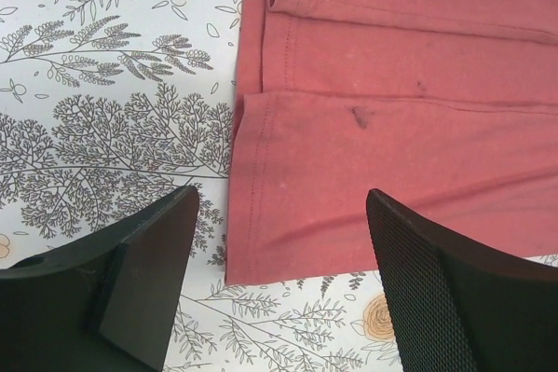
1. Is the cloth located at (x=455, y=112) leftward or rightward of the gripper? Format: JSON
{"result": "right"}
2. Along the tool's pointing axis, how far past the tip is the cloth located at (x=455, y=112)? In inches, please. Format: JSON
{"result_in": 3.5}
